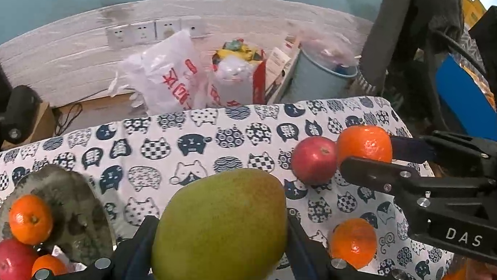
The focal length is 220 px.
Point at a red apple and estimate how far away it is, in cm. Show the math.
Location: (314, 160)
Endpoints: (313, 135), (313, 186)
Size in the image = 186 - 135 = 51 px
True size ≈ 6.8 cm
Depth = focal length * true size / size in the image = 220 * 6.8 / 51 = 29.3 cm
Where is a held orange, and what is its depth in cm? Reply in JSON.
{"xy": [364, 143], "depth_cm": 12.5}
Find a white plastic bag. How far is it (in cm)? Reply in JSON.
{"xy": [170, 78], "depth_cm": 64.4}
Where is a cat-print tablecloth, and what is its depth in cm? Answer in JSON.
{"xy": [191, 148], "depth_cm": 30.7}
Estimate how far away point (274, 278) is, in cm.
23.4
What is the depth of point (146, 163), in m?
0.282
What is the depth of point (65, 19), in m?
0.496
